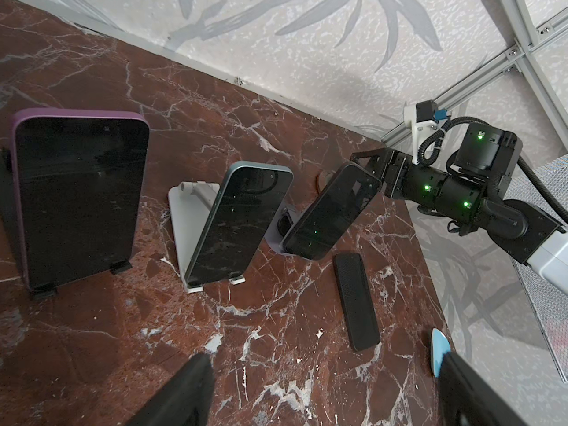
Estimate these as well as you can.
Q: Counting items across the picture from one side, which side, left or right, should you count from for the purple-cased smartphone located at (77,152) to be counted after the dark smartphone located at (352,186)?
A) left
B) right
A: B
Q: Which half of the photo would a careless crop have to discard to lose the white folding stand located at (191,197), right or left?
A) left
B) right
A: A
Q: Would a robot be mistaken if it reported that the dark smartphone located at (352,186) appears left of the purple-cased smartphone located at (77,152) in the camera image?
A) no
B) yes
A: B
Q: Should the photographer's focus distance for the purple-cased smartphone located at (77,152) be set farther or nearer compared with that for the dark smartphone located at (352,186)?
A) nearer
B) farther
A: A
